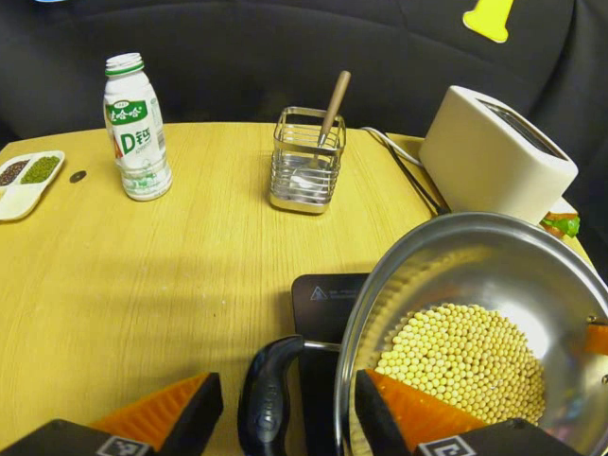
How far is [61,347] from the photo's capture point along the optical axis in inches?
7.72

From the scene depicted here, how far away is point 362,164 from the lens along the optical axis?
0.468 metres

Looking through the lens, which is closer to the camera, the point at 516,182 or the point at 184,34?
the point at 516,182

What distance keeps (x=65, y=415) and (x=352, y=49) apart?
2.390 feet

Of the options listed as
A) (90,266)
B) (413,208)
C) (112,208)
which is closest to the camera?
(90,266)

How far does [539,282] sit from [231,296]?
0.291 meters

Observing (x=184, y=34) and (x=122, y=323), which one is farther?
(x=184, y=34)

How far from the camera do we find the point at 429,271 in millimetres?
204

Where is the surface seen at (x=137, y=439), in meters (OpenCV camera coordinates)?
(-0.053, 0.078, 0.064)

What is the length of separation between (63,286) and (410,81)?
0.718 meters

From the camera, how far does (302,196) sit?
346mm

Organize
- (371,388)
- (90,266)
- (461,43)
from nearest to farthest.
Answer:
(371,388)
(90,266)
(461,43)

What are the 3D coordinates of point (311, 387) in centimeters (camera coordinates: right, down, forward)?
(0.7, 12.0, 17.6)

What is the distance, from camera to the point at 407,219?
38.3 cm

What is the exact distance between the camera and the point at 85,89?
427mm

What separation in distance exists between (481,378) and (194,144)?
0.510m

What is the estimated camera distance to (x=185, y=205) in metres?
0.353

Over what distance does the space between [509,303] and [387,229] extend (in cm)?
18.2

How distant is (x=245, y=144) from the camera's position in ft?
1.538

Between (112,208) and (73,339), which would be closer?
(73,339)

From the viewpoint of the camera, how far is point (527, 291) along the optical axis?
0.216 metres

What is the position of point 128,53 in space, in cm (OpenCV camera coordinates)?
(-31.9, -37.8, 40.5)

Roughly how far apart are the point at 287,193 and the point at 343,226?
0.080m
